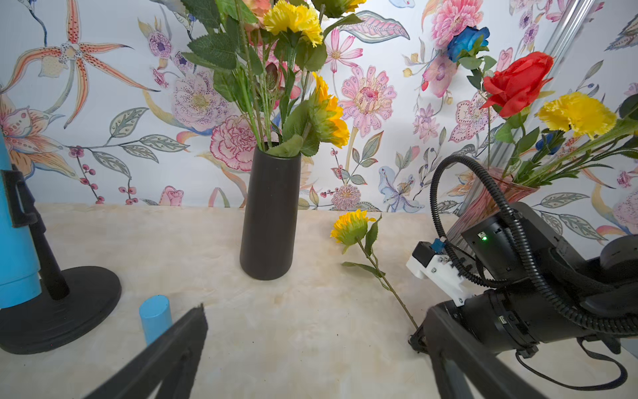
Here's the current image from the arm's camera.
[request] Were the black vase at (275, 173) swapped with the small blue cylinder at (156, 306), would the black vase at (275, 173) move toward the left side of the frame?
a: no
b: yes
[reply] b: yes
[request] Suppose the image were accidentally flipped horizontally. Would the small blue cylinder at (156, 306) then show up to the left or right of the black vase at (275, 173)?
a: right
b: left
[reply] a: right
